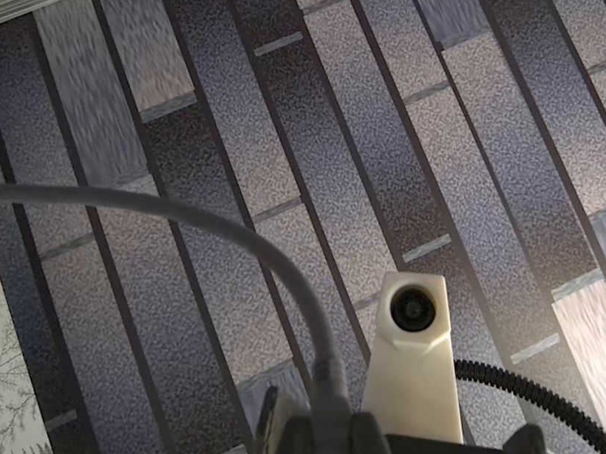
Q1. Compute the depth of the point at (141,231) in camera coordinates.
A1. 67.1 cm

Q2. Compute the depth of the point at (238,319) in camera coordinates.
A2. 67.0 cm

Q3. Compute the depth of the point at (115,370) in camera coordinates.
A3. 66.7 cm

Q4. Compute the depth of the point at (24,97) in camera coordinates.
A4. 67.6 cm

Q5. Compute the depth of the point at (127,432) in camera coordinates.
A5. 66.5 cm

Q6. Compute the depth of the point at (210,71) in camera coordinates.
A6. 67.9 cm

